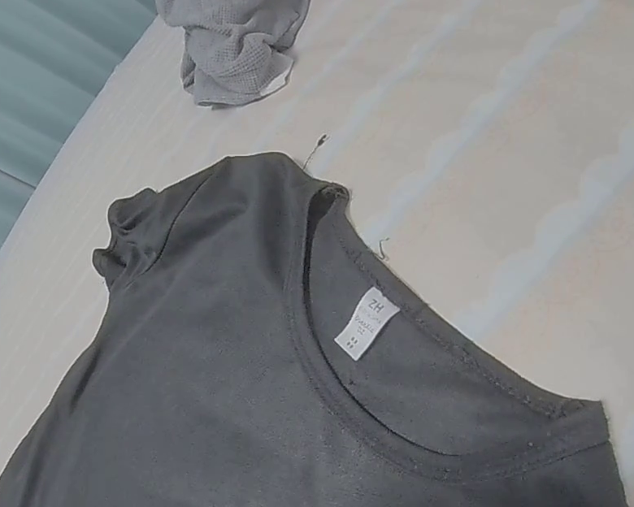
nearer the camera, the surface at (561,472) or the surface at (366,179): The surface at (561,472)
closest between the surface at (358,476) and the surface at (278,161): The surface at (358,476)
farther one between the surface at (206,296) and the surface at (168,67): The surface at (168,67)
distance camera to the surface at (56,45): 123.6 centimetres
straight-line distance the surface at (358,476) to the surface at (561,472): 7.9 centimetres
